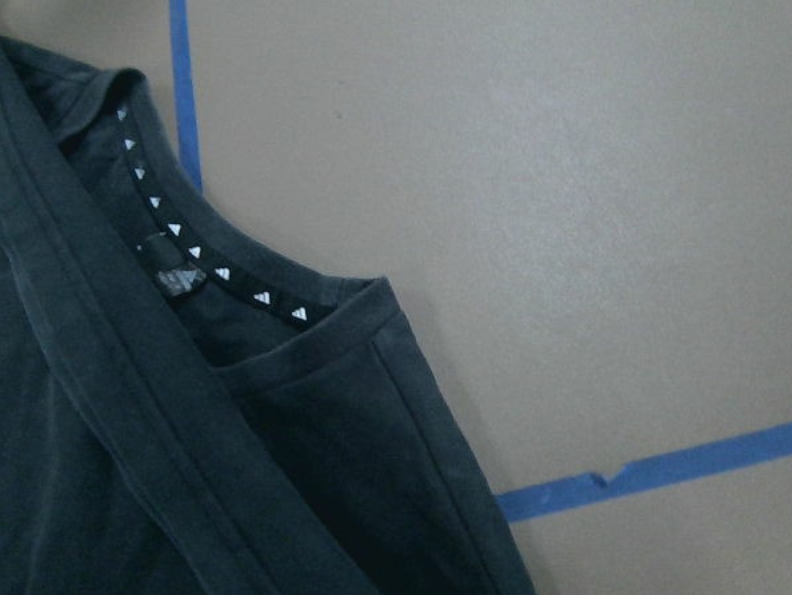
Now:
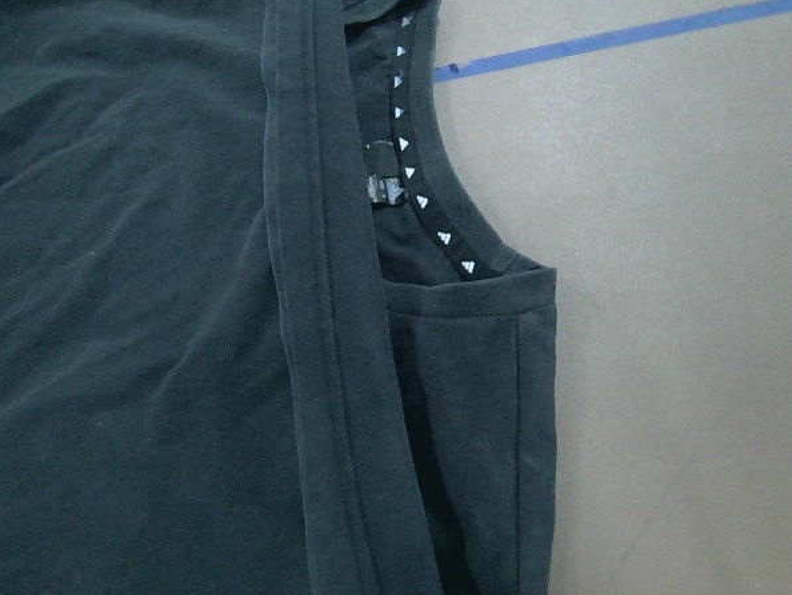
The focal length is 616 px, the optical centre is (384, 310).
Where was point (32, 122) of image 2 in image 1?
out of view
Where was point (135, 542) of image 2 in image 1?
out of view
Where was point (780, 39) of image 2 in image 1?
out of view
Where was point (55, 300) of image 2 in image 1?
out of view
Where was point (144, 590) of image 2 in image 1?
out of view
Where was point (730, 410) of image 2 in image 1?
out of view
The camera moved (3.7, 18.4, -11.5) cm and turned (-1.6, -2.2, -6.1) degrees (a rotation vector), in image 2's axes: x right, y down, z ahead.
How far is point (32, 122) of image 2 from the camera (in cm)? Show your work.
In image 1: out of view, so can't triangulate
Depth by eye ≈ 34.3 cm
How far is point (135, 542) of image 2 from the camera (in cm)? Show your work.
In image 1: out of view, so can't triangulate
Depth by eye ≈ 24.1 cm
